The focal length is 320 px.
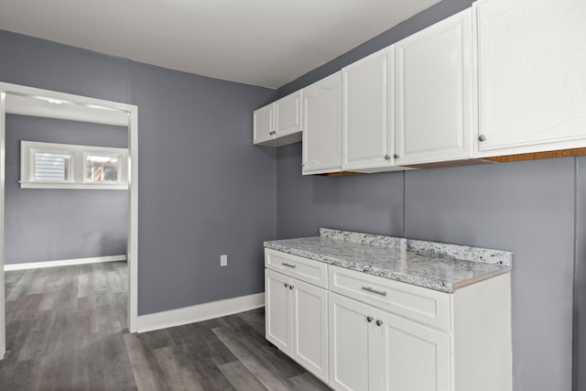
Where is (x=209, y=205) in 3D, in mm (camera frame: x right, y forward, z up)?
(-867, 3352, -104)

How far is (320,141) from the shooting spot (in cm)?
255

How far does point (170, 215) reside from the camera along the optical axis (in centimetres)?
315

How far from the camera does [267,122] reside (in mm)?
3275

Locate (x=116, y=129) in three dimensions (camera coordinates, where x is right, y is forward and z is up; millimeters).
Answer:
(-3292, 6047, 1231)

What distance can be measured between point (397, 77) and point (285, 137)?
1.39 metres

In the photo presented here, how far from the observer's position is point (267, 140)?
331 cm

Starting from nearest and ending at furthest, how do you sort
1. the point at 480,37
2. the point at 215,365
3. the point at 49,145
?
the point at 480,37
the point at 215,365
the point at 49,145

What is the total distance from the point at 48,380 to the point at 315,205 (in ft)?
7.83

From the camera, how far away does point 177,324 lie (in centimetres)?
311

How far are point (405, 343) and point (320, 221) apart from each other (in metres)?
1.63

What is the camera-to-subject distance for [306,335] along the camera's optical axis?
2.19 metres

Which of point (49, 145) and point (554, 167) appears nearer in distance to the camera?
point (554, 167)

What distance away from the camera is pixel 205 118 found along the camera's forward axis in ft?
11.0

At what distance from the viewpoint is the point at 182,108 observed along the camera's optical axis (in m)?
3.21

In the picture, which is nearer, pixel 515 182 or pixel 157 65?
pixel 515 182

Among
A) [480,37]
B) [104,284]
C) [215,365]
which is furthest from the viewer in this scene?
[104,284]

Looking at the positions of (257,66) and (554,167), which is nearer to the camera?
(554,167)

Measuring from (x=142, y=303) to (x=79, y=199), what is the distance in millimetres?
3728

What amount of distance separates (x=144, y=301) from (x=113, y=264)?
327 cm

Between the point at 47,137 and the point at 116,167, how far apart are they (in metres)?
1.13

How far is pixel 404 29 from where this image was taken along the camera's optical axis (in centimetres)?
230

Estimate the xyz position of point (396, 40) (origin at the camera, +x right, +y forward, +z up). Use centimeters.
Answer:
(75, 235, 112)
